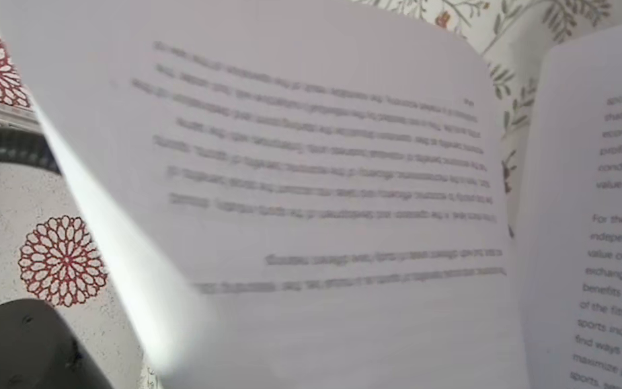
Pixel (601, 365) lies at roughly 17.9 cm from the camera.
Pixel (39, 379) and pixel (47, 322) are 2.3 cm apart.
From where the picture was taken, pixel (39, 379) is about 13.9 cm away.
In this image, the depth of pixel (563, 219) is roughly 20.4 cm.
Pixel (47, 322) lies at roughly 15.7 cm from the camera.
A straight line from pixel (601, 365) to pixel (575, 285) would be 2.9 cm long.
In camera coordinates, pixel (575, 285) has a depth of 19.4 cm.
From the lens, pixel (517, 239) is about 21.9 cm away.
